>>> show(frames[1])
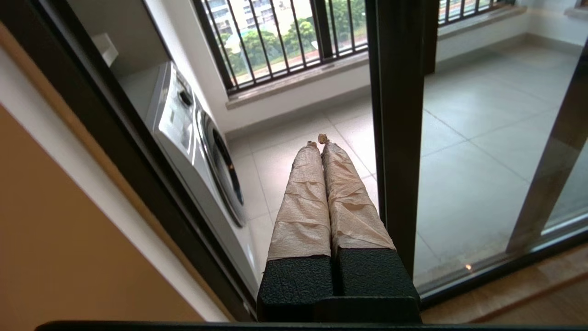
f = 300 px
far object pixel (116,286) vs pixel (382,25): Pixel (382,25)
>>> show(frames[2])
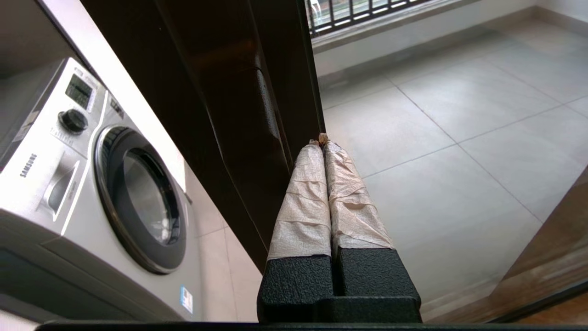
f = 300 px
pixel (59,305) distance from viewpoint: 687 mm
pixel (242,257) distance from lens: 1254 mm
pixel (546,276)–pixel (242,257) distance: 1051 mm
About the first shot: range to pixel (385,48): 444 mm
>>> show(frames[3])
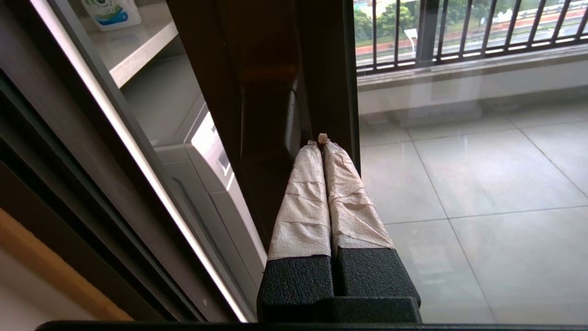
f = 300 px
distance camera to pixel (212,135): 628 mm
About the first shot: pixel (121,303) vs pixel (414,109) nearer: Pixel (121,303)
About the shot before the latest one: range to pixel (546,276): 912 mm
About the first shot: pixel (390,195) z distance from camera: 643 mm
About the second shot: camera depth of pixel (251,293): 1167 mm
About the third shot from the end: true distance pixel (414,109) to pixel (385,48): 123 mm
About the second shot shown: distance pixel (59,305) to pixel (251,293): 632 mm
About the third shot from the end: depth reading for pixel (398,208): 672 mm
